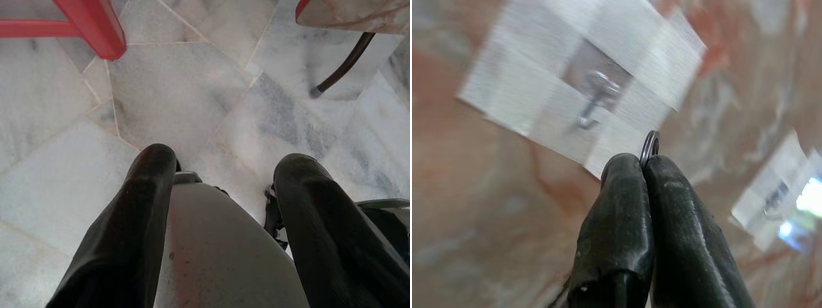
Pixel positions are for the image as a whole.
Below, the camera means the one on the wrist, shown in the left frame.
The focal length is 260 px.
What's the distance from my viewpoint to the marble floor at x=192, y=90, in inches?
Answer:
24.8 inches
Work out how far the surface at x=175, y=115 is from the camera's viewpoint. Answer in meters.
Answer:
0.624 meters
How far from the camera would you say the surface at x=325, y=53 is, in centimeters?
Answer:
68.1 centimeters
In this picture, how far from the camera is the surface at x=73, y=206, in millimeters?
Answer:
592 millimeters
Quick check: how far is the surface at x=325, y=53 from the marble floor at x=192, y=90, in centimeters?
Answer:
36.6 centimeters
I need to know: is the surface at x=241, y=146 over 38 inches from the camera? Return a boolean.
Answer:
false
